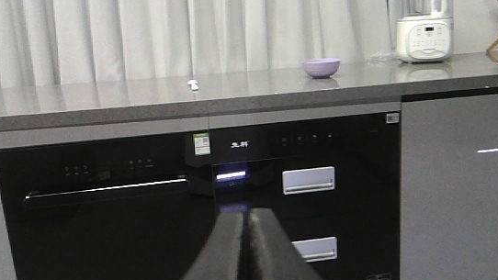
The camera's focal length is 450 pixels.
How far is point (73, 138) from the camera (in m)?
1.25
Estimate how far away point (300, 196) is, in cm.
140.2
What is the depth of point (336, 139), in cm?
137.7
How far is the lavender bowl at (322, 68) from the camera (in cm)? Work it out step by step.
Physical span ~ 11.3 cm
Endpoints: (304, 68), (338, 68)
Span in pixels = 338 - 304 = 34 px
Distance from the camera = focal length * physical span / span in pixels = 450 * 11.3 / 34 = 149.6 cm
